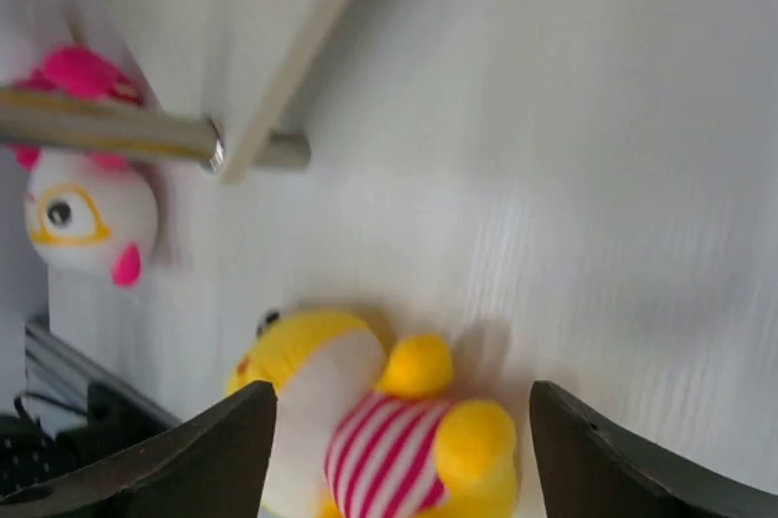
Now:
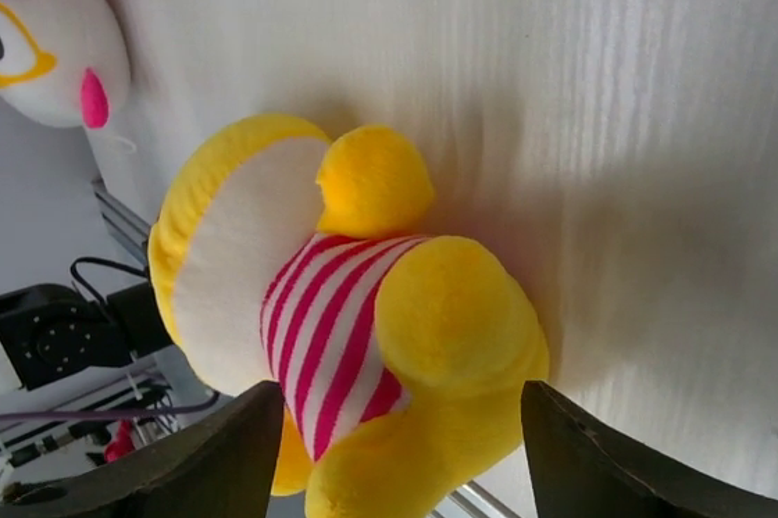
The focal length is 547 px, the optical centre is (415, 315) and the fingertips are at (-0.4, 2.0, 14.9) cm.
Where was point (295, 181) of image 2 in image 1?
[359, 357]
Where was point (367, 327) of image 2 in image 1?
[425, 453]
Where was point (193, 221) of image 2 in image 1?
[286, 375]
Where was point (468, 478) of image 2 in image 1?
out of view
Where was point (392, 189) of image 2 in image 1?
[435, 371]
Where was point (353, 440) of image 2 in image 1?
out of view
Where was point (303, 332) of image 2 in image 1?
[374, 454]
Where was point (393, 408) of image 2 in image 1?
[439, 505]
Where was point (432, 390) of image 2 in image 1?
[465, 492]
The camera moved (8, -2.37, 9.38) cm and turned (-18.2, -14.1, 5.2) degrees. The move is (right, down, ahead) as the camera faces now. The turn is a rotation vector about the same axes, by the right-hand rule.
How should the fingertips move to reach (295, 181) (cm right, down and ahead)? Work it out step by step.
Match in image 1: (359, 357)
Lens distortion: small
Without the rotation = (359, 357) rotated by (18.2, 14.1, -5.2) degrees = (492, 178)
Disparity in x = 492 - 295 = 197 px
Pixels from centre = 492 - 415 = 77 px
Depth = (focal length * move right - pixels from centre * move ahead) / disparity = (547 * 8 - 77 * 9.38) / 197 = (4376 - 722.26) / 197 = 3653.74 / 197 = 18.5 cm
Right of the camera = (x - centre x) * depth / focal length = (295 - 415) * 18.5 / 547 = -4.1 cm
Down from the camera = (y - centre y) * depth / focal length = (181 - 315) * 18.5 / 547 = -4.5 cm
Offset = (right, down, depth) - fingertips = (-4.1, -4.5, 18.5) - (-0.4, 2.0, 14.9) = (-3.7, -6.5, 3.6) cm
Would the fingertips close on that exact spot? no
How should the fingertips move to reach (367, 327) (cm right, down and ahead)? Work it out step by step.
Match in image 1: (425, 453)
Lens distortion: small
Without the rotation = (425, 453) rotated by (18.2, 14.1, -5.2) degrees = (567, 270)
Disparity in x = 567 - 367 = 200 px
Pixels from centre = 567 - 415 = 152 px
Depth = (focal length * move right - pixels from centre * move ahead) / disparity = (547 * 8 - 152 * 9.38) / 200 = (4376 - 1425.76) / 200 = 2950.24 / 200 = 14.8 cm
Right of the camera = (x - centre x) * depth / focal length = (367 - 415) * 14.8 / 547 = -1.3 cm
Down from the camera = (y - centre y) * depth / focal length = (327 - 315) * 14.8 / 547 = 0.3 cm
Offset = (right, down, depth) - fingertips = (-1.3, 0.3, 14.8) - (-0.4, 2.0, 14.9) = (-0.9, -1.7, -0.1) cm
Would the fingertips close on that exact spot? maybe
